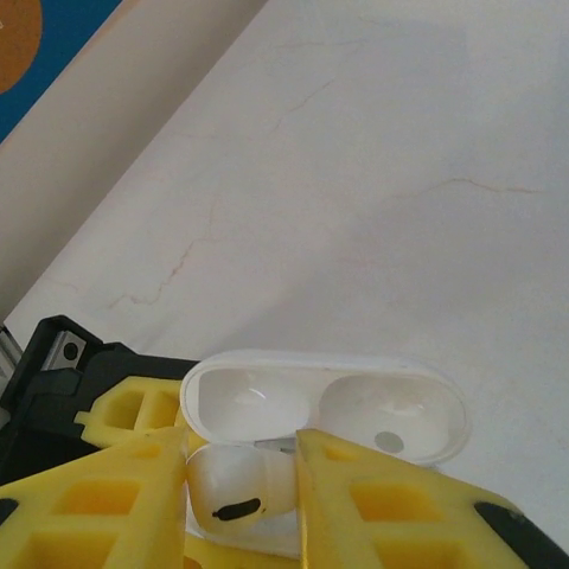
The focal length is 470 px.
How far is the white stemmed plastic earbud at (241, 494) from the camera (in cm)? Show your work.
Physical size: about 1.4 cm
Endpoints: (241, 446), (241, 529)
Apparent size = 529 - 446 = 83 px
Distance = focal length * physical size / apparent size = 470 * 1.4 / 83 = 7.9 cm
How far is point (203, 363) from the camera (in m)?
0.10
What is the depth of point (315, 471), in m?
0.07
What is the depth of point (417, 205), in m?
0.42
